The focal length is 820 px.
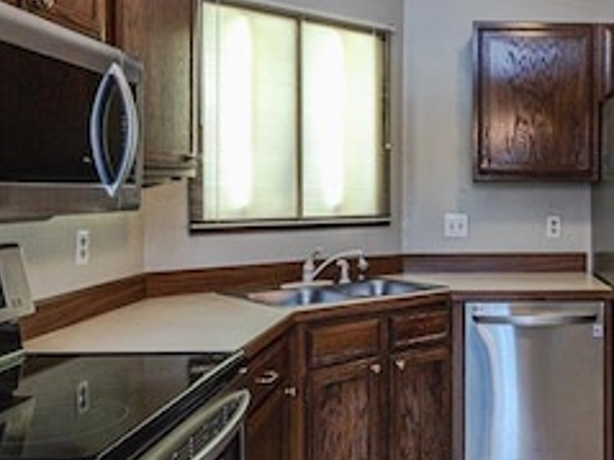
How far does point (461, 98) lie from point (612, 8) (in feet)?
3.07

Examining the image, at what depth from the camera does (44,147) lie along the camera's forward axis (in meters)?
1.73

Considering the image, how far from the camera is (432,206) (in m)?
4.17

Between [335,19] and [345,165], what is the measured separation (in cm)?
70

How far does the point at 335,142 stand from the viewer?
3.89m

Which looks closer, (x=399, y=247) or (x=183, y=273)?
(x=183, y=273)

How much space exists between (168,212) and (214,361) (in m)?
1.25

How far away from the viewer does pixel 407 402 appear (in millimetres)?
3372

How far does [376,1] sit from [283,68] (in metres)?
0.68

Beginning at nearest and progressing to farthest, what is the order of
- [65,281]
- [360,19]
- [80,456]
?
[80,456] < [65,281] < [360,19]

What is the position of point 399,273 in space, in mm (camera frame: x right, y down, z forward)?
(477, 212, 4136)

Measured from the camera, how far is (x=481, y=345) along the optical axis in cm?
352

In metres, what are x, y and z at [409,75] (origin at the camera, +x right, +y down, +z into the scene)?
(0.54, -0.80, 4.13)

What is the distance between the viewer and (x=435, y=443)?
351 centimetres

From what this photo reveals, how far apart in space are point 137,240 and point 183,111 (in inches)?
25.9

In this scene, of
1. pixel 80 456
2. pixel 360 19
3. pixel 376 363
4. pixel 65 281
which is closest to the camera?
pixel 80 456

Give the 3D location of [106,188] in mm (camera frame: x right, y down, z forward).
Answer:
(-459, -101, 1933)

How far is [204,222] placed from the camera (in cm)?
341

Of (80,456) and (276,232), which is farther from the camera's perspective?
(276,232)

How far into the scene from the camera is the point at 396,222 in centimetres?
414

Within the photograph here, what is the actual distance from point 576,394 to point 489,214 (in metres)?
1.05

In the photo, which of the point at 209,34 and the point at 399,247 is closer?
the point at 209,34

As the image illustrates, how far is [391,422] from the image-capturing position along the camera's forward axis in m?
3.31
